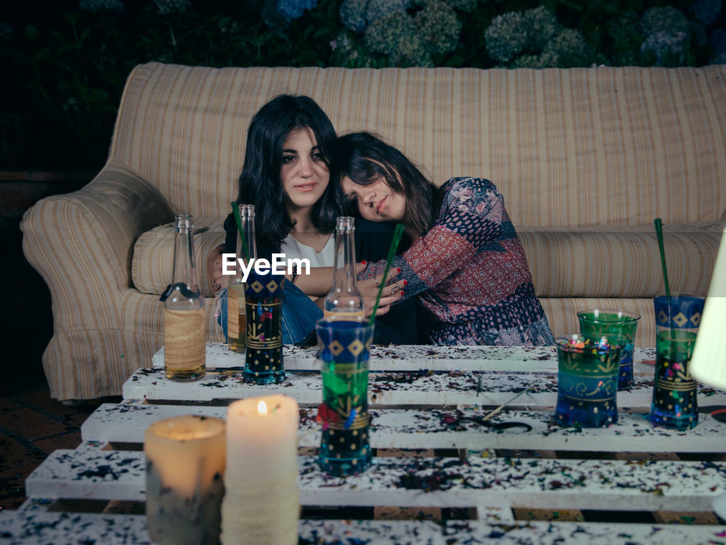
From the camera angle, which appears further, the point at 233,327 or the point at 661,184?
the point at 661,184

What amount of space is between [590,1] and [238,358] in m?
2.31

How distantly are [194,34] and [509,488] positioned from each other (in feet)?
8.53

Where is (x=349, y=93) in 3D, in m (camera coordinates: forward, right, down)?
(2.38, -0.05, -0.60)

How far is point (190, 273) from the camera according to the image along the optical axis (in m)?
1.02

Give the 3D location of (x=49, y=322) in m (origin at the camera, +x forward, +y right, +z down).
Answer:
(2.59, -1.17, 0.19)

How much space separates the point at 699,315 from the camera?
847 millimetres

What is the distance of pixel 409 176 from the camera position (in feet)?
6.11

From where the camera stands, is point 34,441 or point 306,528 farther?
point 34,441

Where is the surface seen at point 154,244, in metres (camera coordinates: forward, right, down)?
(1.93, -0.57, -0.08)

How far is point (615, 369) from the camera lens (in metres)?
0.82

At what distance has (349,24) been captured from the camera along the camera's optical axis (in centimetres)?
276

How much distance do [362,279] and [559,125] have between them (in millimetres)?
1160

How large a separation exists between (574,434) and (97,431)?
54 cm

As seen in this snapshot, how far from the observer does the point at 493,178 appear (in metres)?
2.34

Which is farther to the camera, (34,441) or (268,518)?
(34,441)

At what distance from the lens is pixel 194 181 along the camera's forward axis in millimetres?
2346

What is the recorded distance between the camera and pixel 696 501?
26.3 inches

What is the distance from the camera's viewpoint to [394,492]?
2.15 ft

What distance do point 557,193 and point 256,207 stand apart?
3.38 ft

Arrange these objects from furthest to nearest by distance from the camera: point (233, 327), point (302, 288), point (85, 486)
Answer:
point (302, 288)
point (233, 327)
point (85, 486)

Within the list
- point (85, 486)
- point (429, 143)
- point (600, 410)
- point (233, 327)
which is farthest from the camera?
point (429, 143)

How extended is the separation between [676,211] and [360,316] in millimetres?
1743
